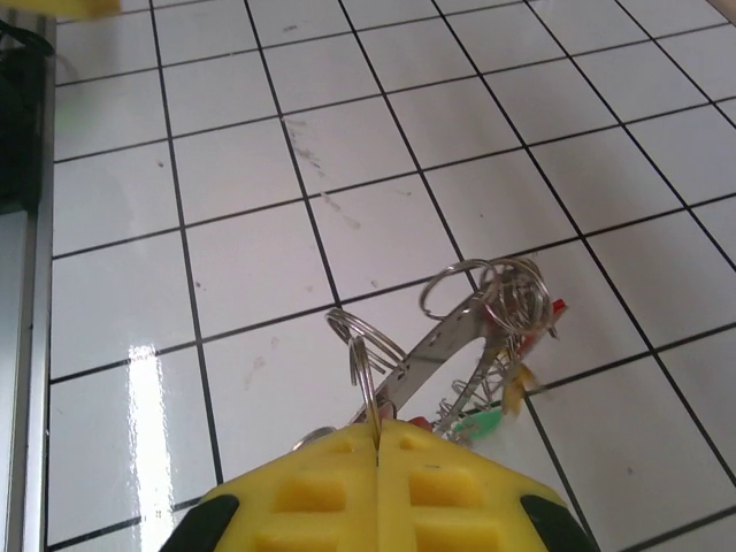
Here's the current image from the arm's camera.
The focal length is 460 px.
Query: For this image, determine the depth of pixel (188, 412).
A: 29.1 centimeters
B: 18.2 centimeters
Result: A: 29.1 centimeters
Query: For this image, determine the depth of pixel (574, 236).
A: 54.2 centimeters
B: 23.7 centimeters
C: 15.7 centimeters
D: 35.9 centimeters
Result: D: 35.9 centimeters
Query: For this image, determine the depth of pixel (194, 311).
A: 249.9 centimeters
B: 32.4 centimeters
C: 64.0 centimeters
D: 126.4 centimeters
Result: B: 32.4 centimeters
